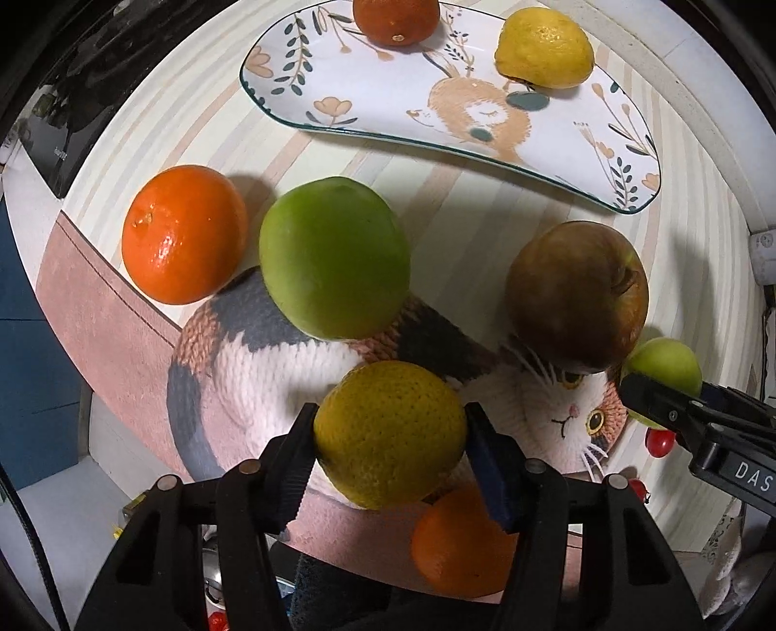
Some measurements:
A grasp on the green fruit seen at <332, 244> requires a jaw opening of about 5.0 cm.
In the real scene, the green fruit seen at <332, 244> and the yellow fruit seen at <389, 428> are separated by 5.7 cm, point to point.
